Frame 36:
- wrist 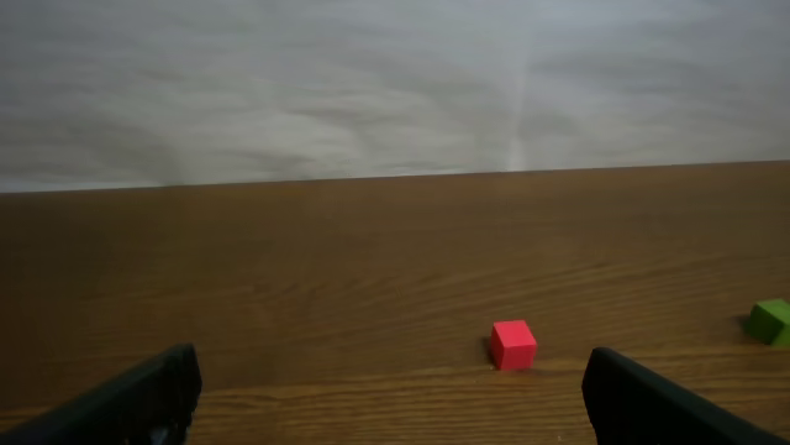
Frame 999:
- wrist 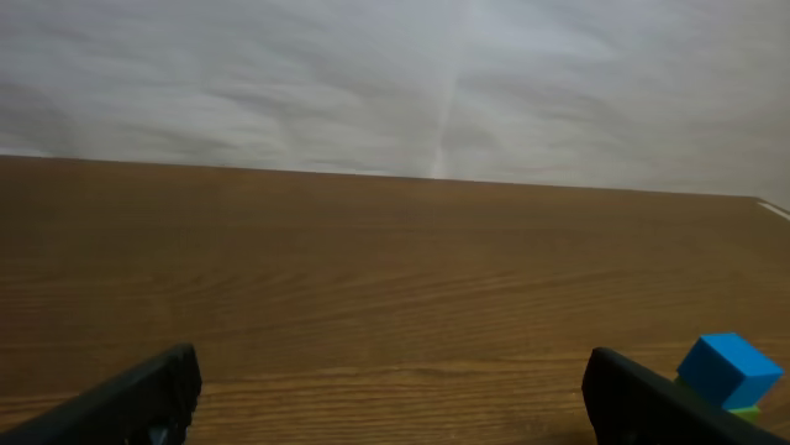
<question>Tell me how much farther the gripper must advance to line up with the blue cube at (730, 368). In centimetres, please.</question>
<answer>9.1</answer>
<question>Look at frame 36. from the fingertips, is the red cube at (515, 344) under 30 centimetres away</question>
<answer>Yes</answer>
